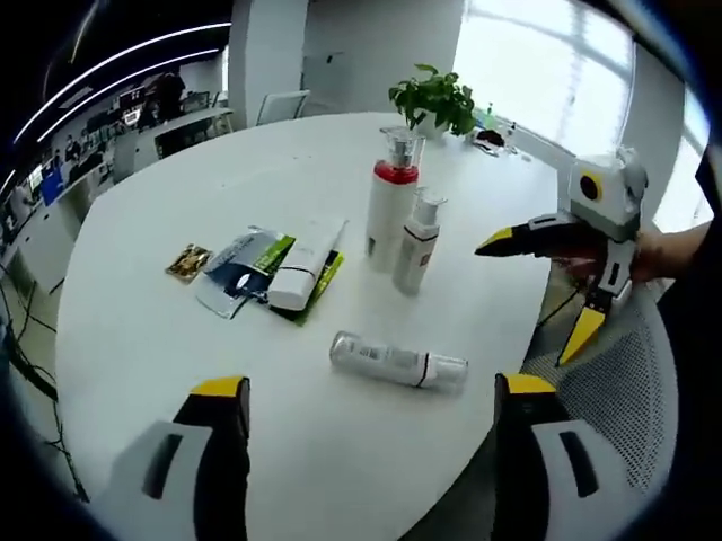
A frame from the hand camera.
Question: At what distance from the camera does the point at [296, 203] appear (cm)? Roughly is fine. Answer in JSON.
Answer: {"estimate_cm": 40}

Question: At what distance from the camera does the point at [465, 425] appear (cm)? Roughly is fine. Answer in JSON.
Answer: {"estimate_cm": 17}

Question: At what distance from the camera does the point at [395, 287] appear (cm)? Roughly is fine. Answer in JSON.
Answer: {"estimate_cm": 29}

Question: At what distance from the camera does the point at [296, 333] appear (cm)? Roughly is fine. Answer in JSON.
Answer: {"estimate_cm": 23}

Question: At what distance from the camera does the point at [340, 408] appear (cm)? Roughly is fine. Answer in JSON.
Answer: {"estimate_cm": 18}

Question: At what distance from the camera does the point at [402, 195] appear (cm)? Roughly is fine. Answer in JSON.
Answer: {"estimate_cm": 23}

